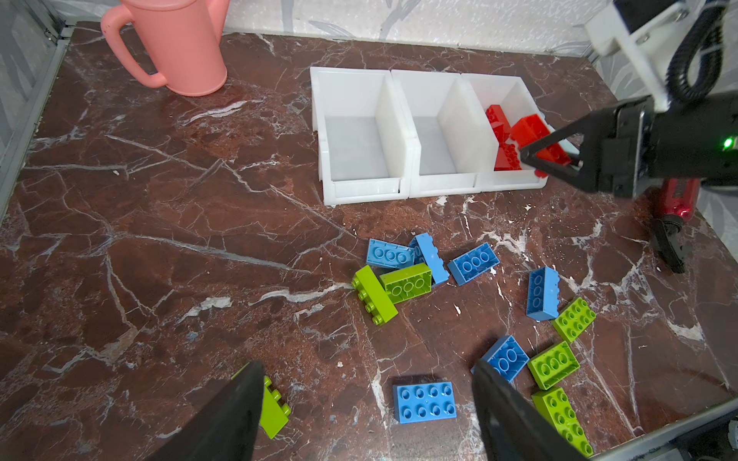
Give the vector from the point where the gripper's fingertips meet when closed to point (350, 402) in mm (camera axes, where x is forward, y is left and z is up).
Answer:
(187, 18, -125)

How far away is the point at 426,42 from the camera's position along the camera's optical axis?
23.99 inches

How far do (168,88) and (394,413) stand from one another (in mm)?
532

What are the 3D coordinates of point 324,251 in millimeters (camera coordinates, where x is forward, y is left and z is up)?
(344, 56, -27)

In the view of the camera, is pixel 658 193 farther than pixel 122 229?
Yes

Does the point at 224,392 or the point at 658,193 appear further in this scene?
the point at 658,193

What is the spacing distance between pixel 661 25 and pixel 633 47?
18mm

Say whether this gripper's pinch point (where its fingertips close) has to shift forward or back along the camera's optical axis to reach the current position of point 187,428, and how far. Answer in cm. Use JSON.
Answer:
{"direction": "back", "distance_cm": 2.9}

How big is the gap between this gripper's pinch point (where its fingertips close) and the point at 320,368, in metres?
0.22

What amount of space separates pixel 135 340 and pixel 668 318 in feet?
2.37

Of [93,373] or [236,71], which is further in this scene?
[236,71]

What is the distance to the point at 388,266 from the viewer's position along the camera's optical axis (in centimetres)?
33.8

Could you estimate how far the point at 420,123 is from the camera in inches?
18.43

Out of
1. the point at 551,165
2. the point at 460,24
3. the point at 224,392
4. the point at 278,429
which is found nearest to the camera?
the point at 224,392

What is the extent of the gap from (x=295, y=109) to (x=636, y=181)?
432 mm

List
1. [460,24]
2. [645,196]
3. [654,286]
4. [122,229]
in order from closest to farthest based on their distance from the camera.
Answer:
[122,229] → [654,286] → [645,196] → [460,24]

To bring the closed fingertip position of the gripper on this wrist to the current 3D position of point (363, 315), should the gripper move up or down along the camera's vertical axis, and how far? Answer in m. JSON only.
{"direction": "down", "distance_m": 0.049}

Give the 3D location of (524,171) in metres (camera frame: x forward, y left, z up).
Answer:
(0.406, -0.246, 0.086)

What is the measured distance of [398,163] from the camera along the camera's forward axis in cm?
36.7

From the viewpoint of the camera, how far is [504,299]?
36.4cm

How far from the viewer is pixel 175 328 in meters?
0.28

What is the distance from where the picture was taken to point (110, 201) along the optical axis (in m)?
0.32

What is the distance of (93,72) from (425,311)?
1.925 feet

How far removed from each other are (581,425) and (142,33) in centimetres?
71.6

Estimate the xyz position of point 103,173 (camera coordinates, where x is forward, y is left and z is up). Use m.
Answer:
(0.331, 0.339, 0.067)

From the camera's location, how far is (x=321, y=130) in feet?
1.06

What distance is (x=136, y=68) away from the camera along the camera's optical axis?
0.35 meters
